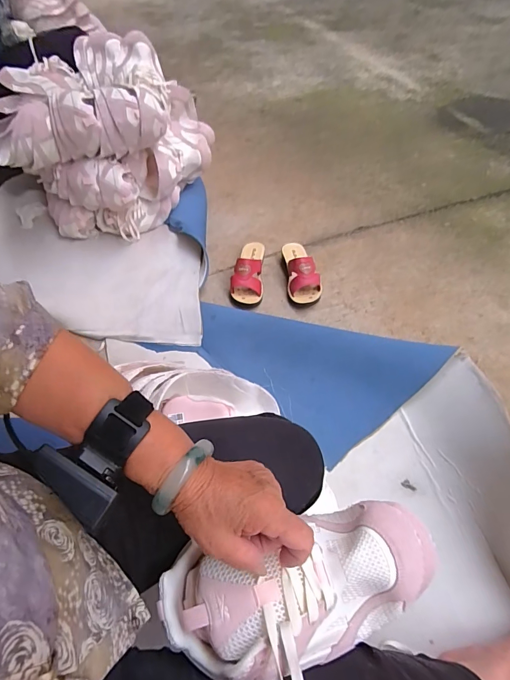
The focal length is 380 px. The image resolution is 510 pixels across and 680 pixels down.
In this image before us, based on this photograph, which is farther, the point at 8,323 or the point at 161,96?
the point at 161,96

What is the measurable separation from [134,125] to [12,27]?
59.9 cm

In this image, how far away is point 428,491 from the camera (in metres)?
0.733

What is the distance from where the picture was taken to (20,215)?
125.1cm

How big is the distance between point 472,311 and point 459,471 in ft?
1.581

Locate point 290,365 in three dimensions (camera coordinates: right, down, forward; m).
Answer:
(0.074, 0.065, 0.891)

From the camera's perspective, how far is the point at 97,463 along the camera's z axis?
258mm

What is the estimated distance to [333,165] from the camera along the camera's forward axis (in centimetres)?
145.9

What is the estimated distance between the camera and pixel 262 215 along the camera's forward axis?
1.306 meters

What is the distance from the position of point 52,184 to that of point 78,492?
1.096 metres

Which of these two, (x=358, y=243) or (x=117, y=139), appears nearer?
(x=117, y=139)

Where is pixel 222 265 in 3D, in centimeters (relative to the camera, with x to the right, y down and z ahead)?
(-10.4, -20.5, 112.6)

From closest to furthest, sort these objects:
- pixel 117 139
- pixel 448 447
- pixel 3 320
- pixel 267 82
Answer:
1. pixel 3 320
2. pixel 448 447
3. pixel 117 139
4. pixel 267 82

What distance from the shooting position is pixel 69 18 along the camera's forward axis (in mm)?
1267

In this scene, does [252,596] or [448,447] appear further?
[448,447]

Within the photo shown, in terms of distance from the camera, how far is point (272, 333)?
3.048ft

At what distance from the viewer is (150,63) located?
43.88 inches

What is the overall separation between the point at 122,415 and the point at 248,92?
210.3cm

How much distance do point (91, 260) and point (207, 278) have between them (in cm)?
37.9

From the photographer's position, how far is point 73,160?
40.56 inches

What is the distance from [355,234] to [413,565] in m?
1.078

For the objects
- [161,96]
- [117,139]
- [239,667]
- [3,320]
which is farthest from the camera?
[161,96]

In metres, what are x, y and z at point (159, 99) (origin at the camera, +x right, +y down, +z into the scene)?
(-0.269, -0.638, 1.083)
